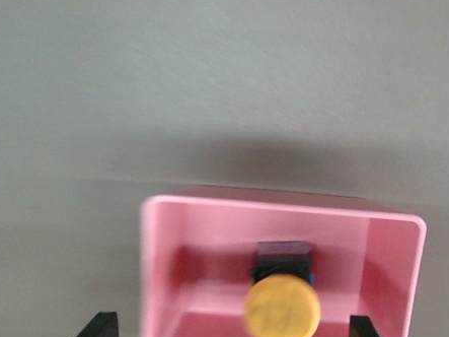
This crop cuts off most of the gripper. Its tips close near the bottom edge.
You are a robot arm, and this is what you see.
I can touch the pink box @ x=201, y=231 with my fingertips by moving 3 cm to the left, 1 cm up and 11 cm forward.
I need to move sideways to line up with the yellow button, and the move is 2 cm to the right.
Looking through the camera, the yellow button is about 20 cm away.
